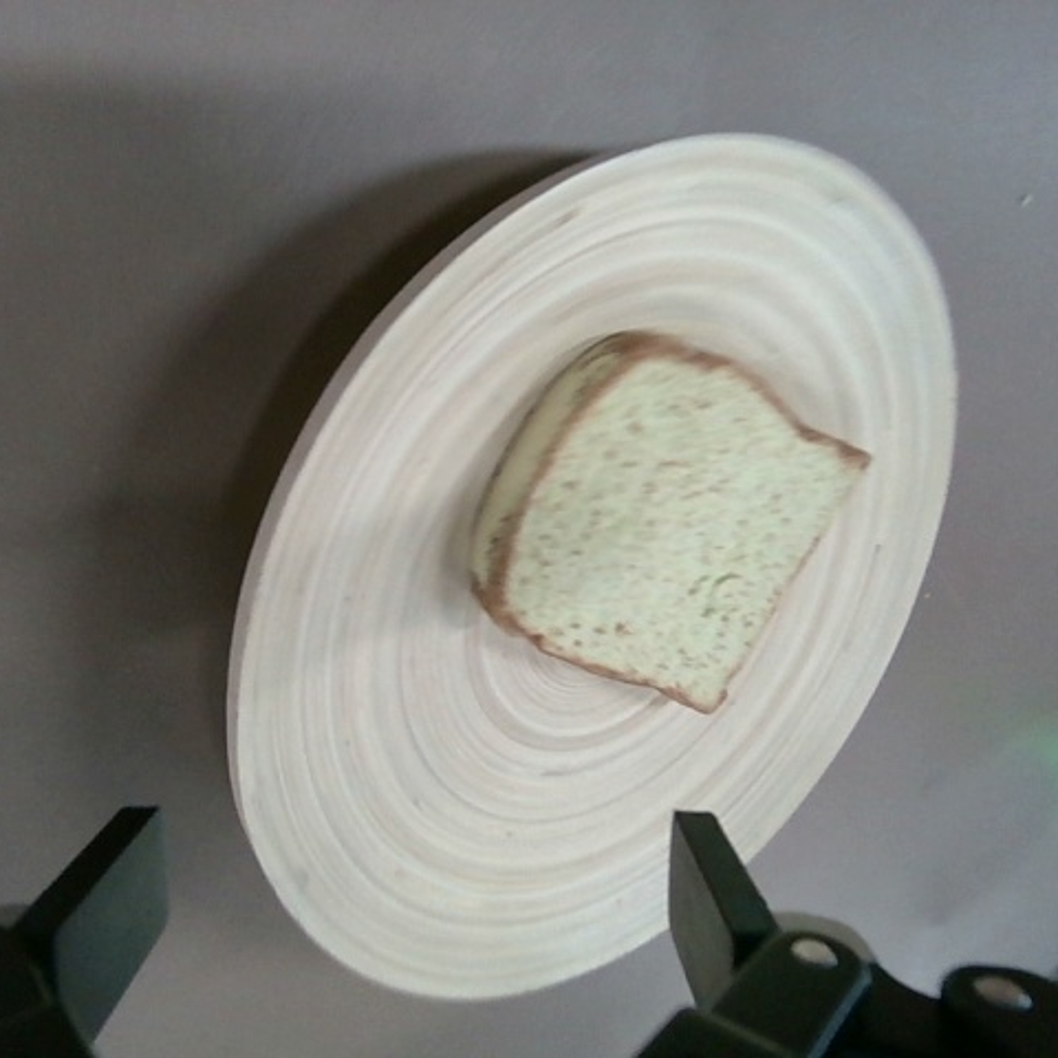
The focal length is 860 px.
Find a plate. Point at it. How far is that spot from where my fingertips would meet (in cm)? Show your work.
Where the fingertips would meet: at (418, 861), depth ≈ 16.4 cm
Plate: at (457, 799), depth ≈ 29.9 cm
Forward = object depth - fingertip depth = 29.9 - 16.4 = 13.5 cm
Right of the fingertips ≈ 0.5 cm
Down from the fingertips ≈ 2.9 cm
Total distance = sqrt(forward^2 + right^2 + down^2) = sqrt(13.5^2 + 0.5^2 + 2.9^2) = 13.8 cm
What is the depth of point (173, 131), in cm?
19.7
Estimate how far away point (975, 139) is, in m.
0.360
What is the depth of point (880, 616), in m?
0.389
